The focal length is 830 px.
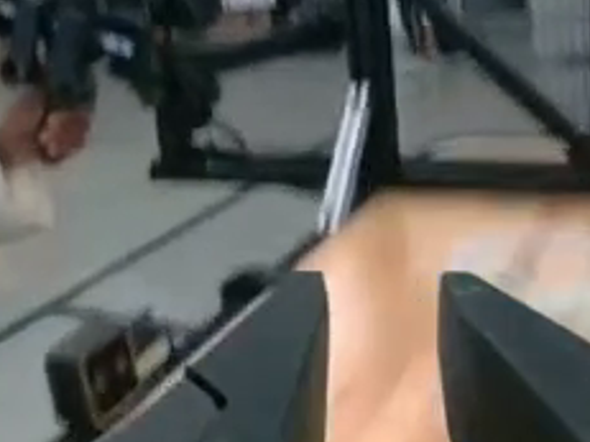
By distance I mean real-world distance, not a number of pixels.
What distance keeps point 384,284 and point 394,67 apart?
0.869ft

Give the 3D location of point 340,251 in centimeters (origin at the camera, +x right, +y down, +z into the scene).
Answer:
(3.9, 2.5, 70.2)

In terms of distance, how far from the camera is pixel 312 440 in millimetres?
83

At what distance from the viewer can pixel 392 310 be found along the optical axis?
58.4cm

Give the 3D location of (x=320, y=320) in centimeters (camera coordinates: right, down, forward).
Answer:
(0.3, 1.1, 9.1)

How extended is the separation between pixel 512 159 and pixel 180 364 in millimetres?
443

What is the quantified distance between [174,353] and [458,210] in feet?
1.086

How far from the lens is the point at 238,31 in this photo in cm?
98.7

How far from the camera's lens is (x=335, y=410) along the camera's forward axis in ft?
1.544

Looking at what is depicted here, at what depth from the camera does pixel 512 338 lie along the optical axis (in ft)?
0.278

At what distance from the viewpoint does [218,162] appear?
91.9cm

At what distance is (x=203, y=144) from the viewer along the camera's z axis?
918 millimetres

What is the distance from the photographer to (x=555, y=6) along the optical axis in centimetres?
250.9

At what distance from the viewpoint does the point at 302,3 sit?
41.61 inches

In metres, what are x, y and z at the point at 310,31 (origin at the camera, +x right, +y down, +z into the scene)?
(0.020, -0.250, 1.073)
